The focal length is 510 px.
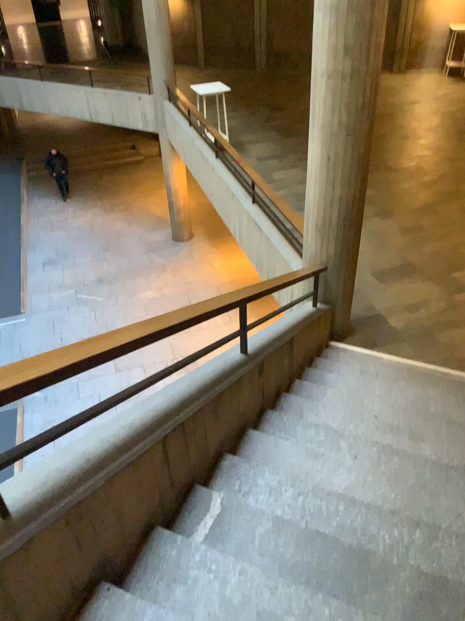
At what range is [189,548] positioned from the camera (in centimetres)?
201

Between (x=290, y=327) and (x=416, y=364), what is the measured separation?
5.30 ft

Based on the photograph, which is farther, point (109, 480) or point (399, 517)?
point (399, 517)

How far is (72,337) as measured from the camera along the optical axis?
1688 mm

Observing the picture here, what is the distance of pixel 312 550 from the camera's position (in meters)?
2.10

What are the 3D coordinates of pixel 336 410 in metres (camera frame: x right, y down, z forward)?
(0.73, 0.73, 3.56)

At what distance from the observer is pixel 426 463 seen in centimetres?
298

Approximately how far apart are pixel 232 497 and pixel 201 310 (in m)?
0.88

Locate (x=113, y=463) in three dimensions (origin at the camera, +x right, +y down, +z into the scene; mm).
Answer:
(-404, 547, 1765)

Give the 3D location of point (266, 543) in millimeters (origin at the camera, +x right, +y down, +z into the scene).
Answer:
(144, 982, 2111)

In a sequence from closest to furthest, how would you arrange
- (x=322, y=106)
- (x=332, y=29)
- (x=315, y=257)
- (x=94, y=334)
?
1. (x=94, y=334)
2. (x=332, y=29)
3. (x=322, y=106)
4. (x=315, y=257)

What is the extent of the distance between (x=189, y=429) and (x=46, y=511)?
938 mm

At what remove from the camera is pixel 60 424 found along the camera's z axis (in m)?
1.64

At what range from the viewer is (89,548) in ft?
5.54

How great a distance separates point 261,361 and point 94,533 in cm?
168

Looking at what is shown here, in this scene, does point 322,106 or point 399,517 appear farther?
point 322,106

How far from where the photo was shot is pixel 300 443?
2.98 metres

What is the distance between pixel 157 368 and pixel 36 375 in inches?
30.1

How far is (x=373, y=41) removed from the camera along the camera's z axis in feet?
12.4

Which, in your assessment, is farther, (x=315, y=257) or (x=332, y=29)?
(x=315, y=257)

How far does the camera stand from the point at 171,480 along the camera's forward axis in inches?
87.9

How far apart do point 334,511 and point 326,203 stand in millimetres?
2870

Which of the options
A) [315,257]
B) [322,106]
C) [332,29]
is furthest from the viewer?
[315,257]
